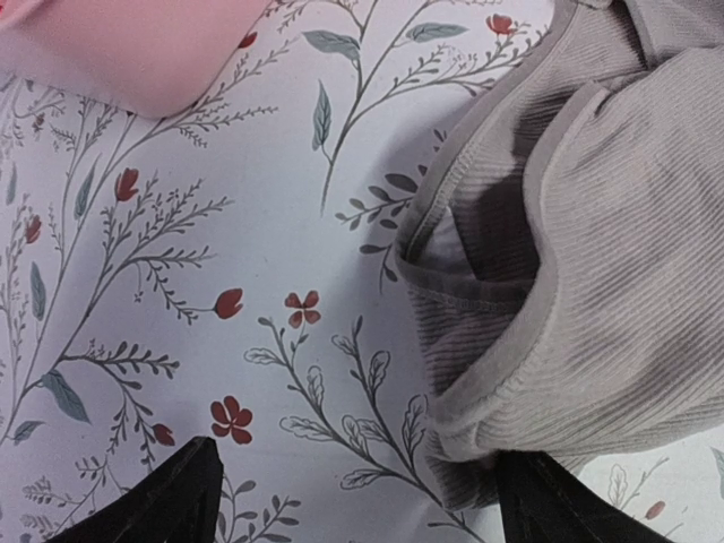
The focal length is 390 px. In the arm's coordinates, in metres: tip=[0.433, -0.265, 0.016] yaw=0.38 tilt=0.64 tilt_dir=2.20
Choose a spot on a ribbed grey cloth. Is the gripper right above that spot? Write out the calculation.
Ribbed grey cloth: pixel (561, 238)
Where the gripper would land: (368, 446)
Gap right in the image ≈ 0.052 m
Gap up in the image ≈ 0.056 m
Image right, in the arm's axes = (cos(yaw), sin(yaw)) = (cos(0.38), sin(0.38)) = (0.929, 0.371)
Image up, in the arm's axes = (-sin(yaw), cos(yaw)) = (-0.371, 0.929)
Move = gap right × image right + gap up × image up = 0.052 × (0.929, 0.371) + 0.056 × (-0.371, 0.929) = (0.028, 0.071) m
Goal = tip + move = (0.433, -0.265) + (0.028, 0.071) = (0.461, -0.194) m
Distance to move = √(0.028² + 0.071²) = 0.076 m
Lined up (within 0.02 m)? 0.076 ≥ 0.02, so no
